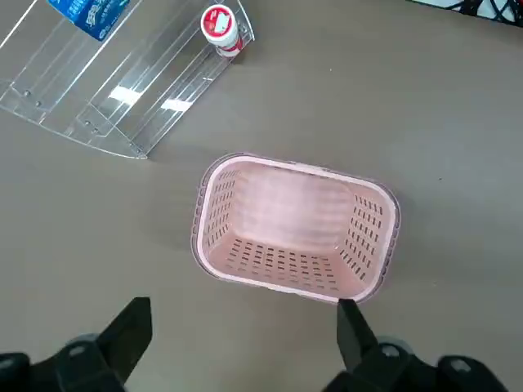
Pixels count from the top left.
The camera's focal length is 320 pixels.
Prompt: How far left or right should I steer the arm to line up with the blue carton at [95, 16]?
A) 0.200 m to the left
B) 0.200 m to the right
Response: A)

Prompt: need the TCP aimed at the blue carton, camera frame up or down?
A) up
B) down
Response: A)

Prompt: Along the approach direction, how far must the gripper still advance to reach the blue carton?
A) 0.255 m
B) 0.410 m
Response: A)

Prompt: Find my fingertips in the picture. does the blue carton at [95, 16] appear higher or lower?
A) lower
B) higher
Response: B)

